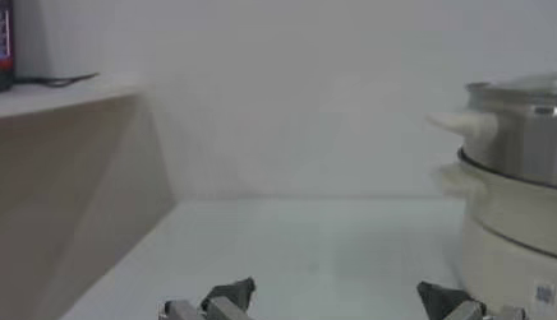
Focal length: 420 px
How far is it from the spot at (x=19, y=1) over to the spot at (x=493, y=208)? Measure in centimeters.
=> Roughly 82.1 centimetres.
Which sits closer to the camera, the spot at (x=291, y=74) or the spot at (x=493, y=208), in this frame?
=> The spot at (x=493, y=208).
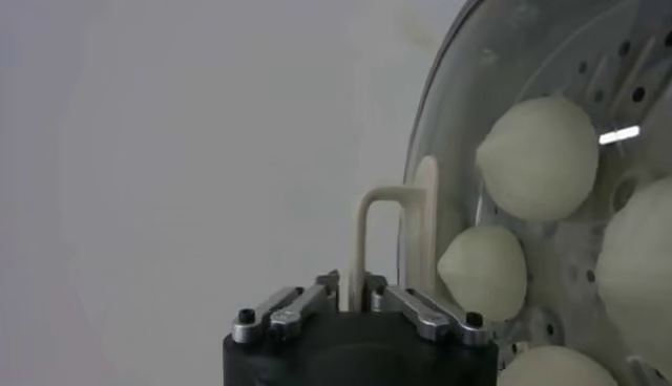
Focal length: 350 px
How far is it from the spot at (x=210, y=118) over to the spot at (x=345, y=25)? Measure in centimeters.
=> Roughly 26.4 centimetres.
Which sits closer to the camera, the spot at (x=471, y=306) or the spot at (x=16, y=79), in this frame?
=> The spot at (x=471, y=306).
